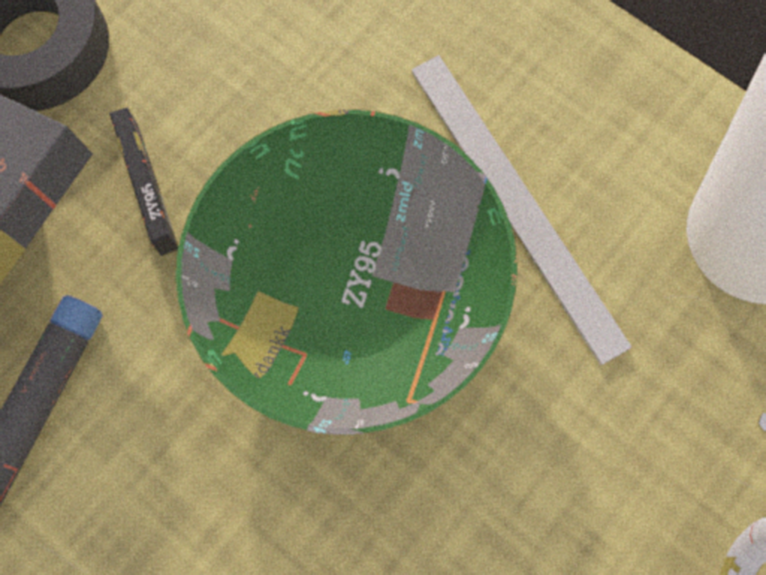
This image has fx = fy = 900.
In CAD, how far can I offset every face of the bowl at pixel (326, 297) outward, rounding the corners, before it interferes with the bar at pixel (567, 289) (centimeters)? Around 2.6 centimeters.
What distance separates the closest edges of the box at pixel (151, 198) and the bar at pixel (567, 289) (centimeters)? Around 10.8 centimeters.
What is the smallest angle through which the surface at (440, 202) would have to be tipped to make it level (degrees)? Around 46 deg.
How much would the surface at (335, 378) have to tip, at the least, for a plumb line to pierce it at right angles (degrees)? Around 39 deg.
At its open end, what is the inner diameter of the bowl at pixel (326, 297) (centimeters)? Around 10.9 centimeters.
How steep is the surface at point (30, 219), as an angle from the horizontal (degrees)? Around 79 deg.
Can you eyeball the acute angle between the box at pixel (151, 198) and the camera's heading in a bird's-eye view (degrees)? Around 18 deg.
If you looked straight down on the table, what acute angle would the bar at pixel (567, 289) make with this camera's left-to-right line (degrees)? Around 61 deg.
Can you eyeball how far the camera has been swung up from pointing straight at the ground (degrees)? Around 17 deg.
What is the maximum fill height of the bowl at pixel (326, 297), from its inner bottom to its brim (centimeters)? Around 3.3 centimeters.
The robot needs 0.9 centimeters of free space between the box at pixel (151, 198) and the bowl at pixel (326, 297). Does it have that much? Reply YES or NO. YES.
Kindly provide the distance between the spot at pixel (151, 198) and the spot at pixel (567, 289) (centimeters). Around 15.5 centimeters.
